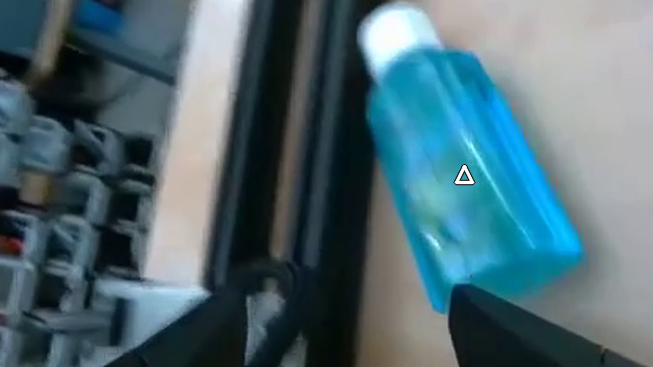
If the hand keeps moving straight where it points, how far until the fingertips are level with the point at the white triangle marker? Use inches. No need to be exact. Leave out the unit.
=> 1
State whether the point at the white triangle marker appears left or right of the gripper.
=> right
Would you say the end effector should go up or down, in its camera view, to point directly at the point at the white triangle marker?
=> up
